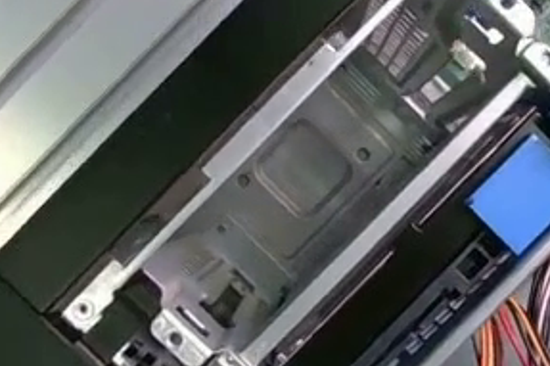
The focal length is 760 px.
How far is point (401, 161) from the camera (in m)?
0.356
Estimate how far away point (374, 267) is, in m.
0.205
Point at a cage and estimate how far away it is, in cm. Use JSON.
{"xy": [276, 177], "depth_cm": 35.6}
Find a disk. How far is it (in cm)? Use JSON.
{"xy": [418, 317], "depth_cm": 20.6}
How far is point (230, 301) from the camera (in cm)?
27.1
